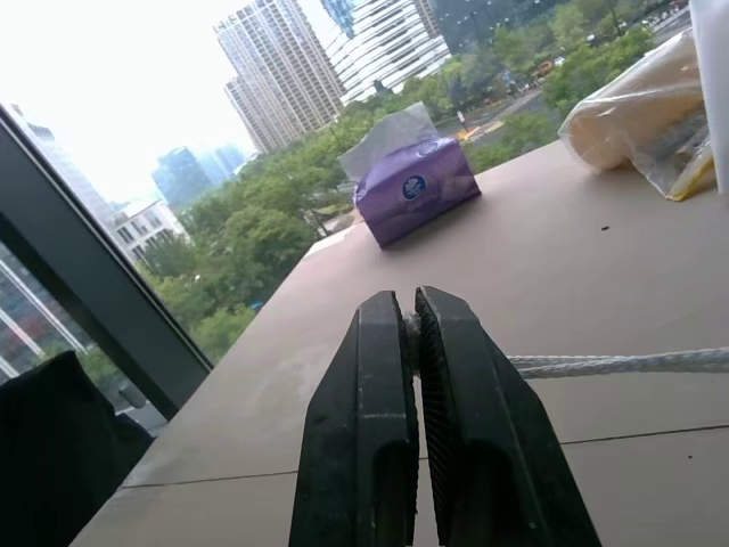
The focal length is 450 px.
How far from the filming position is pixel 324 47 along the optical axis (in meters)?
1.02

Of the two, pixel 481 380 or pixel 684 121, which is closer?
pixel 481 380

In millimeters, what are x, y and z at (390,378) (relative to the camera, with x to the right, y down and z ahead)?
(4, 15, 68)

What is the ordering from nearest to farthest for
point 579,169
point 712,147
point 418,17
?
point 712,147
point 579,169
point 418,17

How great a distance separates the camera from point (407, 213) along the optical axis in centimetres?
50.4

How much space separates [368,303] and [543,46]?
102.9 centimetres

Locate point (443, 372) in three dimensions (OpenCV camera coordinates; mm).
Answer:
(12, 15, 70)

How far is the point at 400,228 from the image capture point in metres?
0.51

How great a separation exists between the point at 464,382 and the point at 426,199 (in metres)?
0.45

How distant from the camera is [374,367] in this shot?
0.232 ft

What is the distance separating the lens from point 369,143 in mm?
526

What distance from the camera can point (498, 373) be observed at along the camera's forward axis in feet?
0.23

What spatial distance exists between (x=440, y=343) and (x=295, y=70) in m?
1.12

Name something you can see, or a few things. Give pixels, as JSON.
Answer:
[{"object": "cord", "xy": [621, 364]}]

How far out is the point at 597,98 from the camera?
356 mm

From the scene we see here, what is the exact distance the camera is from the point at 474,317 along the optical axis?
3.21 inches

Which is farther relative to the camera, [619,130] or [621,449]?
[619,130]

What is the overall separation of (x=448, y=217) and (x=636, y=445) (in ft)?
1.20
